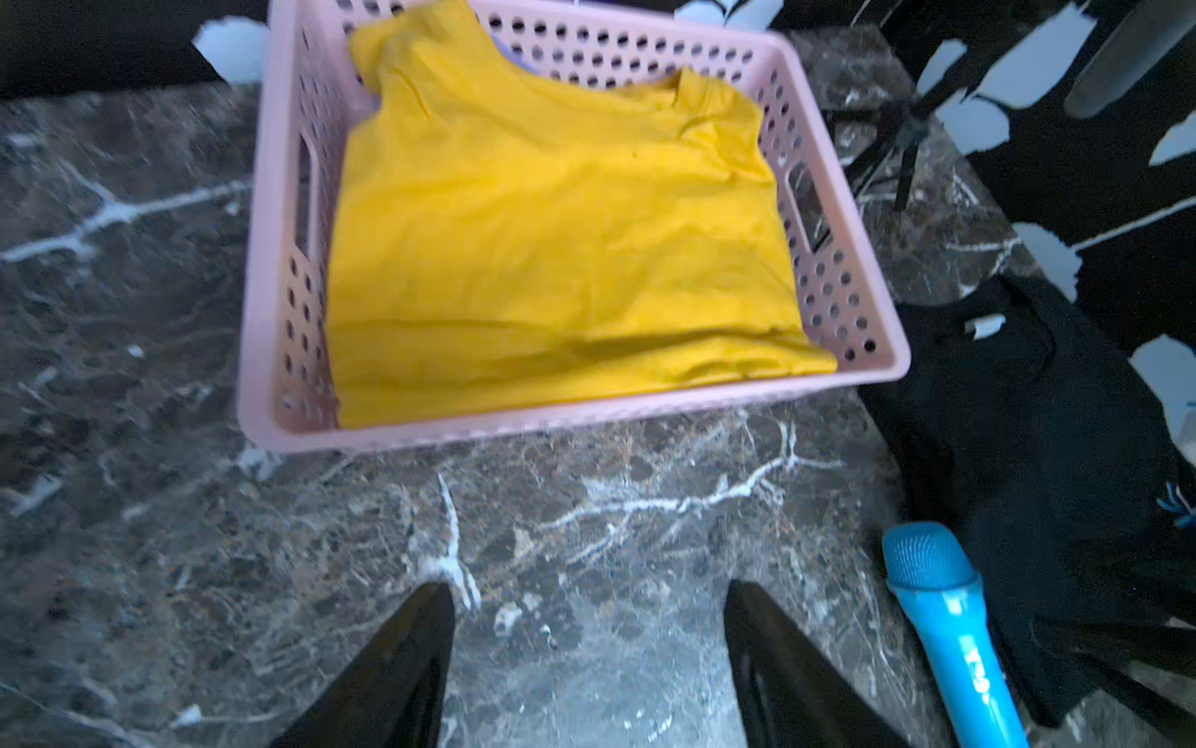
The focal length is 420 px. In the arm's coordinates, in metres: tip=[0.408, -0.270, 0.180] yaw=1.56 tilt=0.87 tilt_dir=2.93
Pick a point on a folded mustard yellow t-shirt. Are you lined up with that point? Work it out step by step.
Folded mustard yellow t-shirt: at (557, 245)
Where the gripper would land if lowered vertically: (521, 566)
Error right in the picture ≈ 0.006 m
Error up in the picture ≈ 0.167 m
Picture right, in the arm's axes = (cos(yaw), sin(yaw)) = (cos(1.56), sin(1.56)) = (0.011, 1.000)
Picture up, in the arm's axes = (-sin(yaw), cos(yaw)) = (-1.000, 0.011)
Move = error right · picture right + error up · picture up = 0.006 · (0.011, 1.000) + 0.167 · (-1.000, 0.011) = (-0.167, 0.008) m
Target = tip + move = (0.408, -0.270) + (-0.167, 0.008) = (0.241, -0.262) m
Length of the move = √((-0.167)² + 0.008²) = 0.167 m
Lined up (within 0.02 m)? 0.167 ≥ 0.02, so no
